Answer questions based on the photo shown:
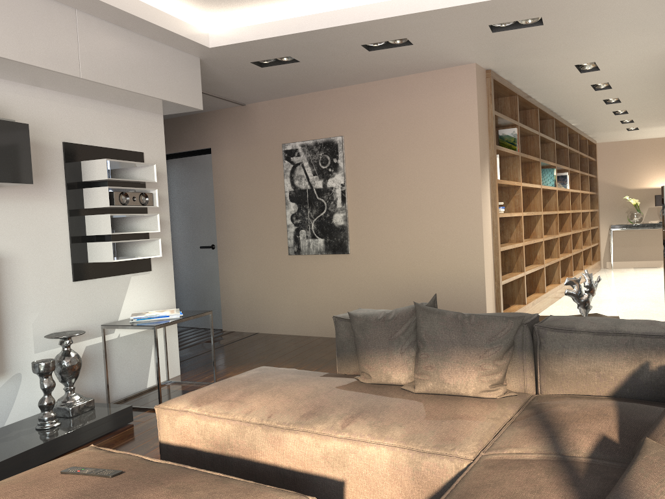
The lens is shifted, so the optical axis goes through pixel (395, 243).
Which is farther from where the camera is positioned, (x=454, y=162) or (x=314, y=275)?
(x=314, y=275)

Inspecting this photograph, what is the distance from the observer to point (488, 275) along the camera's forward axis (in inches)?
202

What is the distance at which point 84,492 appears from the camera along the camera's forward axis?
5.35 ft

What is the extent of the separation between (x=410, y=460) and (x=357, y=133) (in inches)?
160

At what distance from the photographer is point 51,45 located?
319cm

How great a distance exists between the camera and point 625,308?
6.66 metres

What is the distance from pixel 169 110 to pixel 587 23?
3.16 m

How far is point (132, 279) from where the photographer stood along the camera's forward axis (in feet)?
13.8

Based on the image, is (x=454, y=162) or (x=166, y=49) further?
(x=454, y=162)

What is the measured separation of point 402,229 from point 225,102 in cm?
242

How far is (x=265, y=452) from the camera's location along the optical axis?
2.27 m

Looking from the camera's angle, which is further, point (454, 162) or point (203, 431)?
point (454, 162)

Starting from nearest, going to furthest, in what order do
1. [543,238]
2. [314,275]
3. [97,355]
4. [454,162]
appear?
[97,355] → [454,162] → [314,275] → [543,238]

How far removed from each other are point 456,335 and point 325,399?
2.04 feet

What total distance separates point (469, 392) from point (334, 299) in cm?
356

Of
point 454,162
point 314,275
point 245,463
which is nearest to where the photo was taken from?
point 245,463

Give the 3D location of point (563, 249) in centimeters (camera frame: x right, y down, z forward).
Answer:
(254, 8, 864)

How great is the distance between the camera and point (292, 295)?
6066 millimetres

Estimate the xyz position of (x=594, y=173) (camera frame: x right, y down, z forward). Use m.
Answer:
(3.83, -1.36, 10.99)

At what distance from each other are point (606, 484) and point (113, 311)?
358cm

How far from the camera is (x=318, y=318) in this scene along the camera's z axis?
19.4 ft

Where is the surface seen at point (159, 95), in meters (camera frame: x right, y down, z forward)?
(-1.65, -1.03, 3.99)

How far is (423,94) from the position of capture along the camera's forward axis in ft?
17.1
